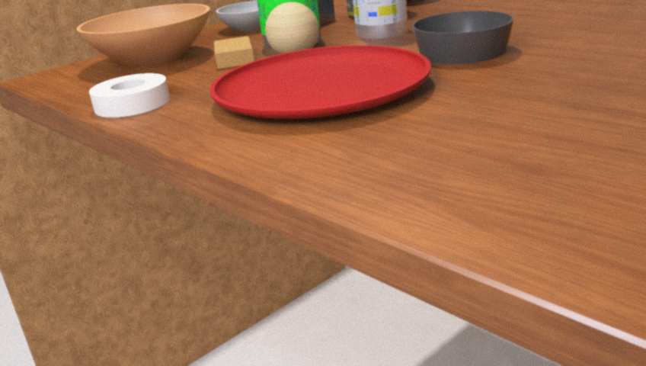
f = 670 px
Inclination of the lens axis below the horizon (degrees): 25 deg
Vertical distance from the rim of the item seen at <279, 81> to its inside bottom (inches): 0.5 inches
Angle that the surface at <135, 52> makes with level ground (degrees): 47 deg
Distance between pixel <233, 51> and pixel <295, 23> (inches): 2.9 inches
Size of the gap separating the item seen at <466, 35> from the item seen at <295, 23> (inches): 4.0 inches
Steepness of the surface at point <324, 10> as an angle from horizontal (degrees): 90 deg
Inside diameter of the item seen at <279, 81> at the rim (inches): 7.3 inches
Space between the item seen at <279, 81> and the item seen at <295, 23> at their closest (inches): 0.7 inches
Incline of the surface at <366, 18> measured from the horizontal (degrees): 90 deg
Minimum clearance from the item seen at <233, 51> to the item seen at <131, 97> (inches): 3.2 inches
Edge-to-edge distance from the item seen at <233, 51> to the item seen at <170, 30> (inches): 0.8 inches
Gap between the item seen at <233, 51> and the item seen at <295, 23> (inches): 0.7 inches
